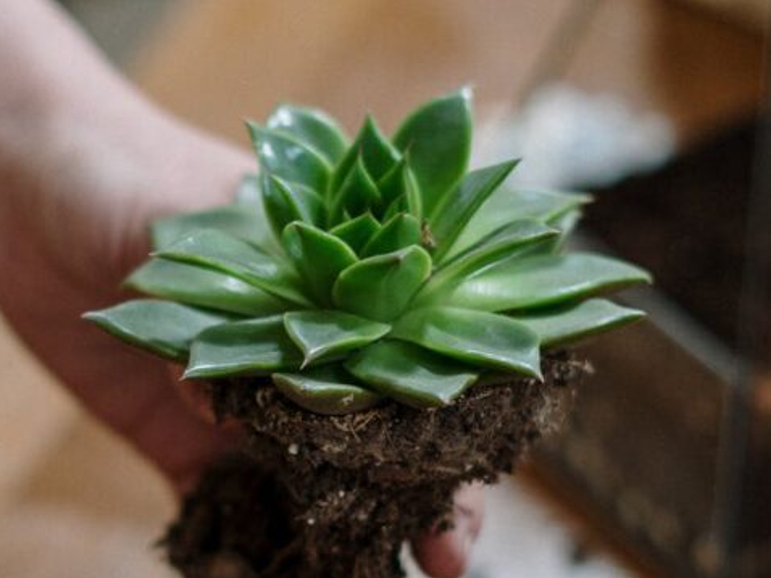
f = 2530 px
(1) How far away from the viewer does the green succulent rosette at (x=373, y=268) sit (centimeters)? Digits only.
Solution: 47.9
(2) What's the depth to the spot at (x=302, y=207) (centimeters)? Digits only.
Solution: 49.5
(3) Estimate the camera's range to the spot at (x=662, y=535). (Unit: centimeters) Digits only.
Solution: 67.3
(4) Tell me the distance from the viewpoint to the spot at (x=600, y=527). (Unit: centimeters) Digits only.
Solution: 68.7
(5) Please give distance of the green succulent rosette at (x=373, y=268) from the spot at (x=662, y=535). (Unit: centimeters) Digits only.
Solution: 22.1
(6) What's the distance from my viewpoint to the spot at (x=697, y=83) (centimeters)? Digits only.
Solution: 75.2
